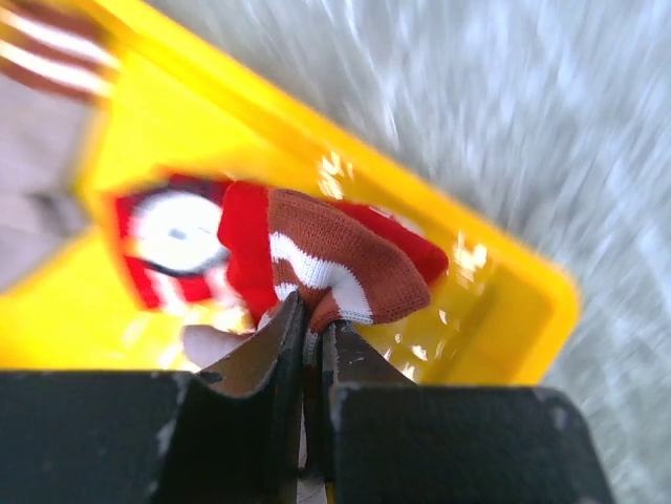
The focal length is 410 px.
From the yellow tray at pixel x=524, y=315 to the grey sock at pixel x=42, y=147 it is 29 cm.
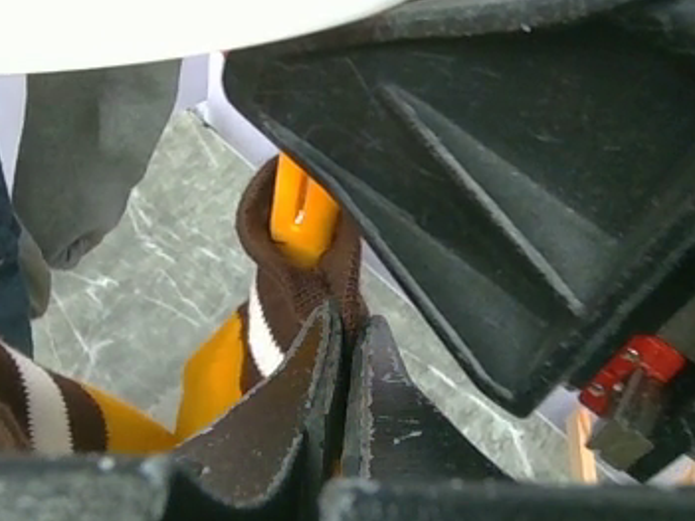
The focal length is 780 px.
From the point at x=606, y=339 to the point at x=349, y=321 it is 5 cm.
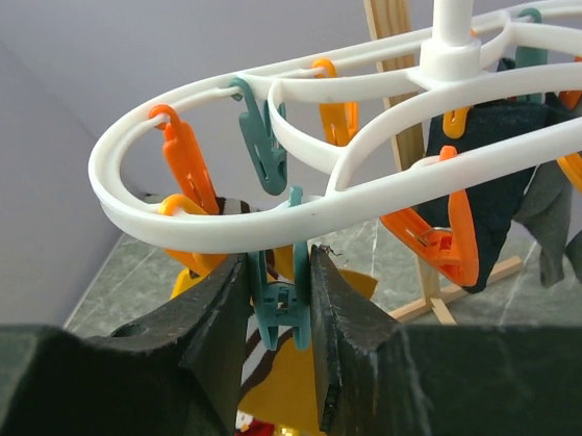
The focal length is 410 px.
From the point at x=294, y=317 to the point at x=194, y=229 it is 5 cm.
